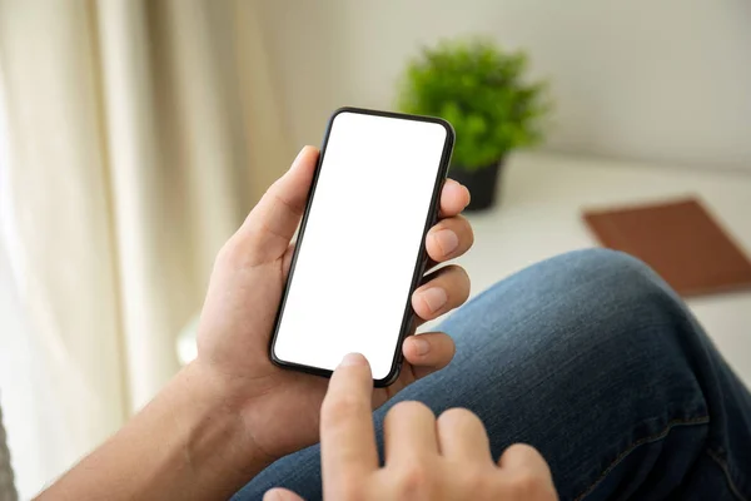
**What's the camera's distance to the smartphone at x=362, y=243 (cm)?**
65.6 centimetres

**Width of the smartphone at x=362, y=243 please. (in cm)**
7.4 centimetres

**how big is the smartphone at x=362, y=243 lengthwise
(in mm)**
155 millimetres

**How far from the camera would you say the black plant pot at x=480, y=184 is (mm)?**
993 millimetres

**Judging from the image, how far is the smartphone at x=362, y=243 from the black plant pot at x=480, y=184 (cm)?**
35.6 centimetres

